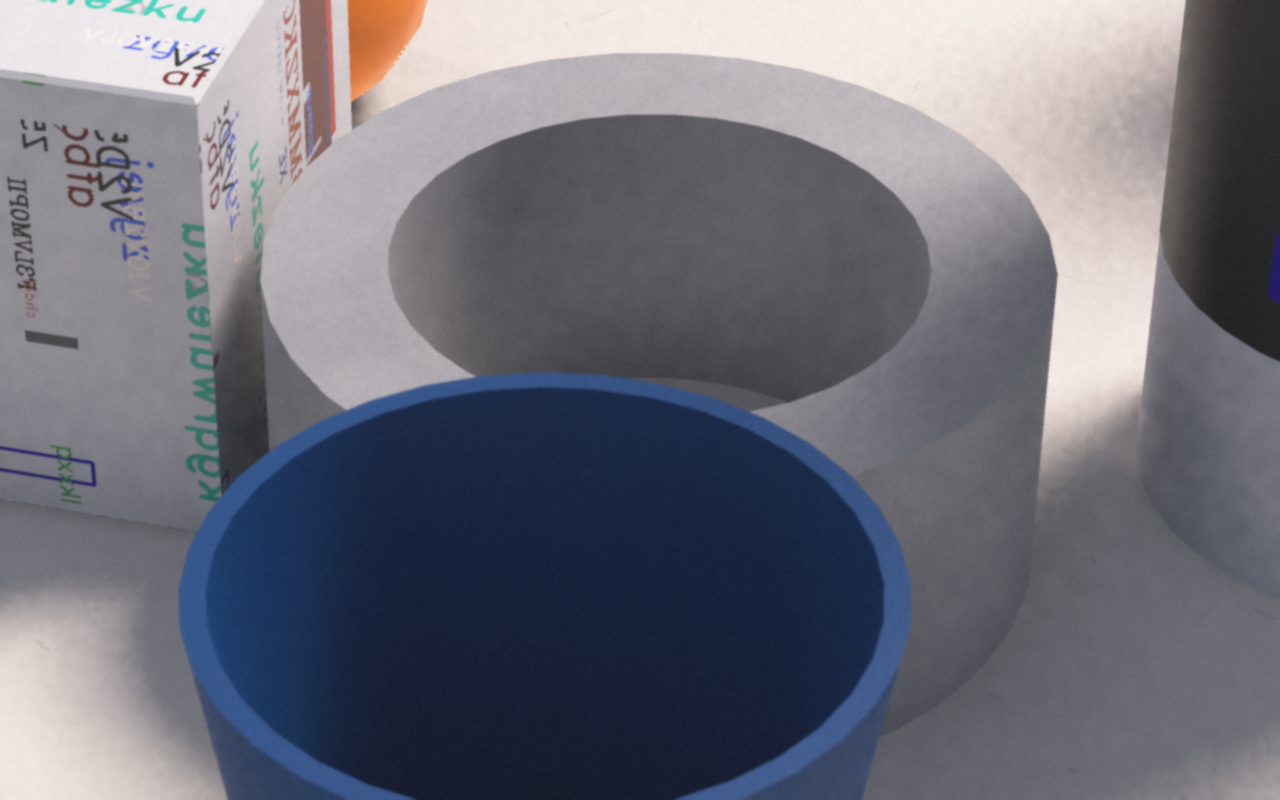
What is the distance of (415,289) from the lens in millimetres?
560

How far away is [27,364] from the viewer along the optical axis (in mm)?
554

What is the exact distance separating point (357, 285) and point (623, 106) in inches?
2.36

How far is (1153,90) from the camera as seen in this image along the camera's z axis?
2.196ft

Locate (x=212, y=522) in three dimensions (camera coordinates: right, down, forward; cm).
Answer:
(-4.9, 1.4, 44.0)

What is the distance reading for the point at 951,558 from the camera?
52.1 centimetres

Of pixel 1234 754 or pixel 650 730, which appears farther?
pixel 1234 754

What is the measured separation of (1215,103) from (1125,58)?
152 millimetres

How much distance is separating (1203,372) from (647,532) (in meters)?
0.115

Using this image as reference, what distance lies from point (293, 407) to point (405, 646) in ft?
0.203

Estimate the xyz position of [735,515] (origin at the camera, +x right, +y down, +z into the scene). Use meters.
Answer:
(0.011, 0.014, 0.462)

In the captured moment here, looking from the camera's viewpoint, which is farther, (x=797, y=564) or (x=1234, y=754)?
(x=1234, y=754)

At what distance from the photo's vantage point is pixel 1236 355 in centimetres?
54.1

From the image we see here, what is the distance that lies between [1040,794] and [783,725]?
70 mm

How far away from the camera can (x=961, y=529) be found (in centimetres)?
52.0

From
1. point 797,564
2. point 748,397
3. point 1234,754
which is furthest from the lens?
point 748,397

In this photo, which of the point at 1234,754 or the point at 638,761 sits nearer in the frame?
the point at 638,761

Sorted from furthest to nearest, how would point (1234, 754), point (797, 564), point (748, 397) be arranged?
point (748, 397) → point (1234, 754) → point (797, 564)

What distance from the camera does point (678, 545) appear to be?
46.8 centimetres

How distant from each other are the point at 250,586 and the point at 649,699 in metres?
0.059

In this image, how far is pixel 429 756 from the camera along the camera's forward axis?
481 mm

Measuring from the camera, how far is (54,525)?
566 millimetres

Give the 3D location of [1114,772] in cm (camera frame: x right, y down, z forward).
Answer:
(6.5, 5.1, 52.6)
